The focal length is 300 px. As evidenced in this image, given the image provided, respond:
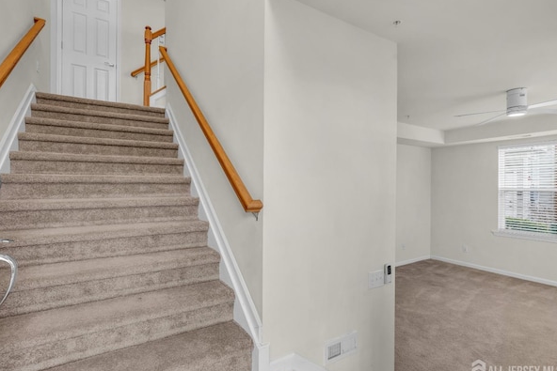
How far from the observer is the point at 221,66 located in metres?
2.08

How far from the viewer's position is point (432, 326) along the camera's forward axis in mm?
3418

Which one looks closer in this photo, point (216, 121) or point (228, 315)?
point (228, 315)

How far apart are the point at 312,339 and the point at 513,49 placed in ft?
8.12

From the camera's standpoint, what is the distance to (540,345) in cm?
308

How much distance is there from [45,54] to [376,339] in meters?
4.54

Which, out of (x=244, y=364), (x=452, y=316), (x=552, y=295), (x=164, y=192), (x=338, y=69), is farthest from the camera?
(x=552, y=295)

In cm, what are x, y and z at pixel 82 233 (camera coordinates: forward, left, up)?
(180, 121, -30)

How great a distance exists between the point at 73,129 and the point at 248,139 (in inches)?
72.0

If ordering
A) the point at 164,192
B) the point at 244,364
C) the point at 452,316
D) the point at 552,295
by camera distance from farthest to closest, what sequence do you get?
the point at 552,295, the point at 452,316, the point at 164,192, the point at 244,364

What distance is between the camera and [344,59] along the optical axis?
1914mm

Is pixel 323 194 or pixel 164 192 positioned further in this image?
pixel 164 192

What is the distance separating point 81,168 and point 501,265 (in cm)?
645

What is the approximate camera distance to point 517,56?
2.36 metres

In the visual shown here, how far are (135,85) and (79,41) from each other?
2.84 ft

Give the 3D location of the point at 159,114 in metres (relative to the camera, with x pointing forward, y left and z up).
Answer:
(3.42, 1.38, 0.82)

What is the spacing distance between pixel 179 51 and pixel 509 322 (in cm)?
477

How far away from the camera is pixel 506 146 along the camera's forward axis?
5.30 metres

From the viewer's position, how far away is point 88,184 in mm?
2165

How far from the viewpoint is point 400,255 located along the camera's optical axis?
5789 millimetres

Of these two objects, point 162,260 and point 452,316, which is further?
point 452,316

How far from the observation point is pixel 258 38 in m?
1.64

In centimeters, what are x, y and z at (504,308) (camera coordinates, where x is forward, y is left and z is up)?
(394, -292, -160)
